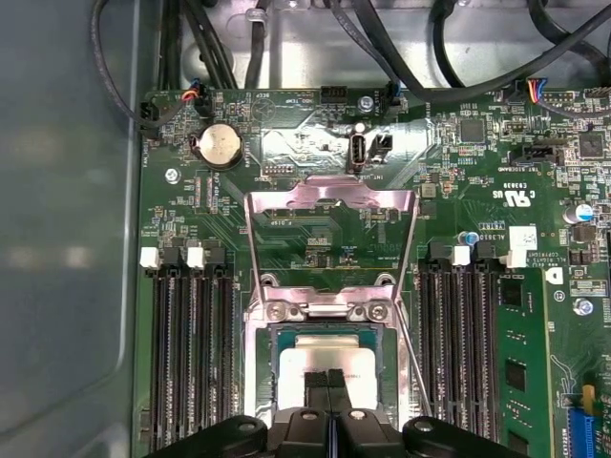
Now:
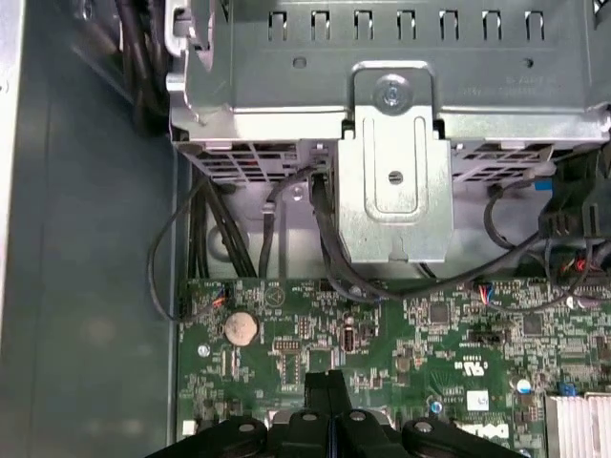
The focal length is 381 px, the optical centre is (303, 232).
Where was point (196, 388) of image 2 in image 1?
[162, 224]
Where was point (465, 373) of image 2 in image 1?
[506, 204]
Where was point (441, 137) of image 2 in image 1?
out of view
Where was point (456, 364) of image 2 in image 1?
[495, 193]
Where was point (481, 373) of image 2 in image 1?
[527, 204]
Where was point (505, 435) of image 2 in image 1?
[559, 281]
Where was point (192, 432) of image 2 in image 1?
[154, 267]
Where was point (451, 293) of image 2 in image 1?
[486, 106]
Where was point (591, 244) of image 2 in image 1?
out of view
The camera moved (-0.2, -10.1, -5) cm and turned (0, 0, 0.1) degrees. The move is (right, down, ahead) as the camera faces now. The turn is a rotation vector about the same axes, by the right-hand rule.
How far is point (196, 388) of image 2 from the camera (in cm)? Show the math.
Match in image 1: (162, 224)
Lens distortion: small
Without the rotation = (162, 224) rotated by (0, 0, -0.1) degrees = (162, 224)
Parallax in y = 224 - 388 = -164 px
Pixels from centre = 224 - 232 = -8 px
Depth = (focal length * move down - pixels from centre * move ahead) / parallax = (381 * (-10.1) - (-8) * (-5)) / (-164) = (-3848.1 - 40) / (-164) = -3888.1 / (-164) = 23.7 cm
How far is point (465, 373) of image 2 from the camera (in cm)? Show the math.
Match in image 1: (506, 204)
Lens distortion: small
Without the rotation = (506, 204) rotated by (0, 0, -0.1) degrees = (506, 204)
Parallax in y = 204 - 373 = -169 px
Pixels from centre = 204 - 232 = -28 px
Depth = (focal length * move down - pixels from centre * move ahead) / parallax = (381 * (-10.1) - (-28) * (-5)) / (-169) = (-3848.1 - 140) / (-169) = -3988.1 / (-169) = 23.6 cm
